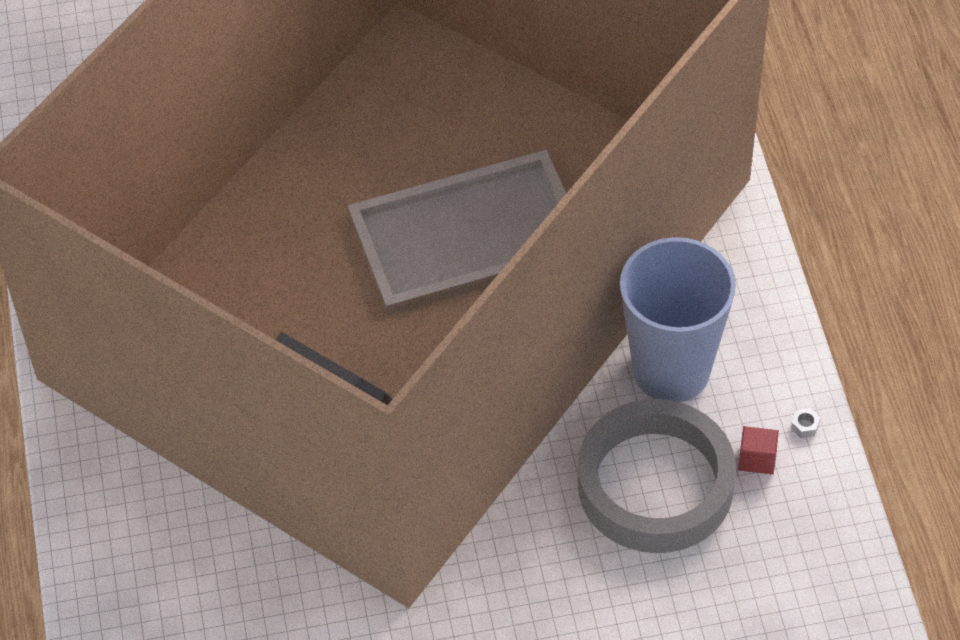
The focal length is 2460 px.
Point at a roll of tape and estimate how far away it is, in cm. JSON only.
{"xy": [662, 423], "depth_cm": 155.7}
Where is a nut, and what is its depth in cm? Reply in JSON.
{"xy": [805, 416], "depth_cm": 156.9}
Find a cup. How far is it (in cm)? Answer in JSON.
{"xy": [675, 299], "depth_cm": 157.6}
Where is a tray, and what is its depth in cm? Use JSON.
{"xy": [453, 229], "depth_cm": 165.8}
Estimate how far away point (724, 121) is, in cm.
157.3
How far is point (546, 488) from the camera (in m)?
1.55
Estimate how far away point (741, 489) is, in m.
1.54
